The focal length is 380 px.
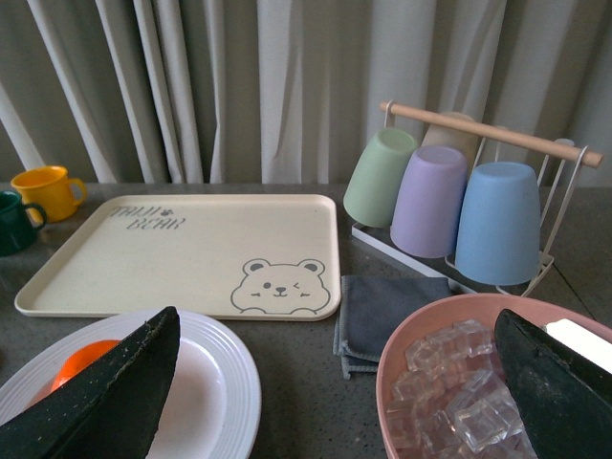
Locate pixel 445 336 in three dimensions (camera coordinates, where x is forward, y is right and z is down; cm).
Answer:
(29.5, 10.8, 7.9)

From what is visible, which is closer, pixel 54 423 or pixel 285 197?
pixel 54 423

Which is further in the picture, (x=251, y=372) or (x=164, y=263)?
(x=164, y=263)

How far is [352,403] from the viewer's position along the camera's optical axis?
0.333 metres

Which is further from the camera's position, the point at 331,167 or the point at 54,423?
the point at 331,167

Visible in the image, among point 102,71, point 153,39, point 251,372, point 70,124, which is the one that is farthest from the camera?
point 70,124

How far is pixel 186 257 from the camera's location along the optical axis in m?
0.511

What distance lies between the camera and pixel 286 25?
0.514m

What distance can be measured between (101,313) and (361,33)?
1.693 ft

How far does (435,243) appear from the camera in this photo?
0.402 metres

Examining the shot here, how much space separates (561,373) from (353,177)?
41.0 centimetres

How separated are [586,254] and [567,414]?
53.5cm

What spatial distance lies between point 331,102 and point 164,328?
1.874ft

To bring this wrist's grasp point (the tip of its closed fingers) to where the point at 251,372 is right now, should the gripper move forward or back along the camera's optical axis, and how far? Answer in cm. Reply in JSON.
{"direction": "forward", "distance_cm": 22.6}

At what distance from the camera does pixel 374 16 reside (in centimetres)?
53.8

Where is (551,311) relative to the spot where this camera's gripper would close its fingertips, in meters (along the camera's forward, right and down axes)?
(0.191, 0.181, 0.037)

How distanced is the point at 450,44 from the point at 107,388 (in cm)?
60.3

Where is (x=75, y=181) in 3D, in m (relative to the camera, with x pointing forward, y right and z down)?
(0.605, -0.370, -0.085)

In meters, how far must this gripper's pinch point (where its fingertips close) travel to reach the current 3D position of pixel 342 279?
0.346

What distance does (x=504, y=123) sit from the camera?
60.9cm

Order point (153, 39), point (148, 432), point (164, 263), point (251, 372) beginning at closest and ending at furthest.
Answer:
point (148, 432) < point (251, 372) < point (164, 263) < point (153, 39)

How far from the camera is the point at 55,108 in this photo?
0.660m

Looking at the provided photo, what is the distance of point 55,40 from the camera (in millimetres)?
561

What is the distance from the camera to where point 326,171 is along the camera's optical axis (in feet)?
2.209

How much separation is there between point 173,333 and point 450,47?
1.905 feet

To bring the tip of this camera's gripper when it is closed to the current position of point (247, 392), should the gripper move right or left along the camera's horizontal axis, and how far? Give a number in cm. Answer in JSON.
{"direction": "left", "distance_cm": 5.6}

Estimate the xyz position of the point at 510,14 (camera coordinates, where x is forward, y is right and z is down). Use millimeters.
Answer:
(521, 282, -303)
